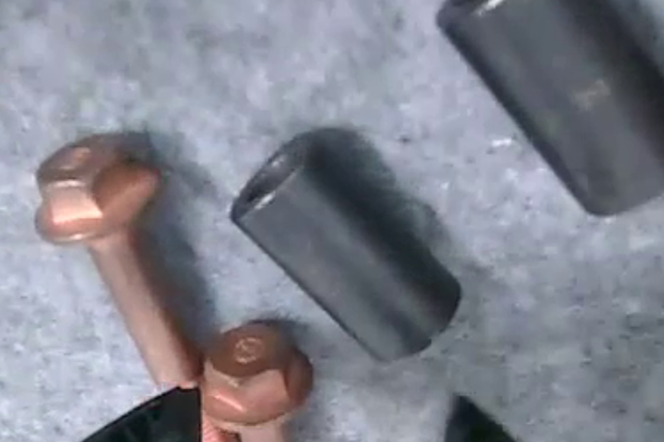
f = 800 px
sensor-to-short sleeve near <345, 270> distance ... 5 inches
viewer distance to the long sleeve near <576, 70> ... 4 inches
